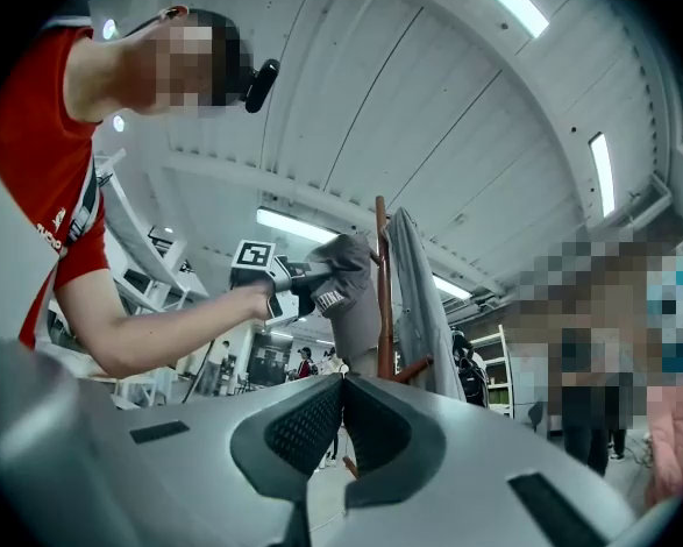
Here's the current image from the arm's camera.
### At what distance from the camera does the point at (469, 275) appear? Measure in m.
Depth: 2.44 m.

### At what distance from the camera does the point at (212, 267) appear? Measure in m.
Depth: 3.25 m.

### At what distance from the camera does the point at (481, 276) appear? Measure in m.
Depth: 2.53 m.

### At what distance from the camera does the point at (270, 371) appear? Measure in m.
Depth: 4.01 m.

### At what distance from the camera does the point at (199, 213) appear? Measure in m.
Depth: 2.15 m.

